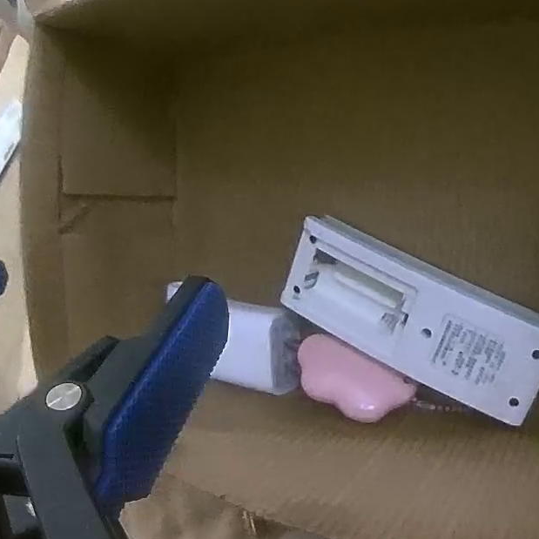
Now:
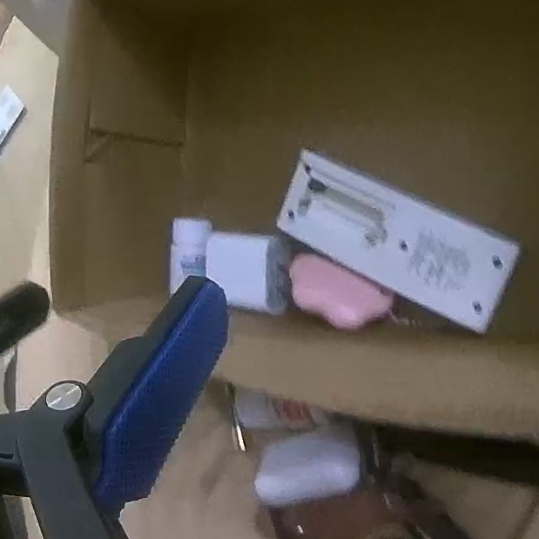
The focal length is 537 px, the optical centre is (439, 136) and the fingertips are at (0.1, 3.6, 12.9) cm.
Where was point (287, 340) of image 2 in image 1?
[294, 436]
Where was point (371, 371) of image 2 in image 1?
[392, 488]
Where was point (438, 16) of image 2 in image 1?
[463, 56]
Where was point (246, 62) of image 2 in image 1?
[240, 107]
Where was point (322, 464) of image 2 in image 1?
out of view
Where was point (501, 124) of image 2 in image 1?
out of view
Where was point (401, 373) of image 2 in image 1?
[427, 491]
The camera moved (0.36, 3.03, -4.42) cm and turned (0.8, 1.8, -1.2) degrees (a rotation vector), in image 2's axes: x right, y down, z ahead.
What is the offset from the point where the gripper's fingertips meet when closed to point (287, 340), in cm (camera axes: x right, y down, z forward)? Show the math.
Same point in image 1: (294, 436)
Lens distortion: too large to triangulate
Depth: about 23.0 cm
Right of the camera: about -7.0 cm
Down from the camera: about 9.5 cm
Offset = (right, down, depth) - fingertips = (-7.0, 9.5, 23.0) - (0.1, 3.6, 12.9) = (-7.1, 5.9, 10.1) cm
Between the fingers? no
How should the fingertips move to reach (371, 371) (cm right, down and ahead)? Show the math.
Same point in image 1: (392, 488)
Lens distortion: too large to triangulate
Depth: about 19.9 cm
Right of the camera: about -2.7 cm
Down from the camera: about 9.4 cm
Offset = (right, down, depth) - fingertips = (-2.7, 9.4, 19.9) - (0.1, 3.6, 12.9) = (-2.8, 5.8, 7.0) cm
Between the fingers? no
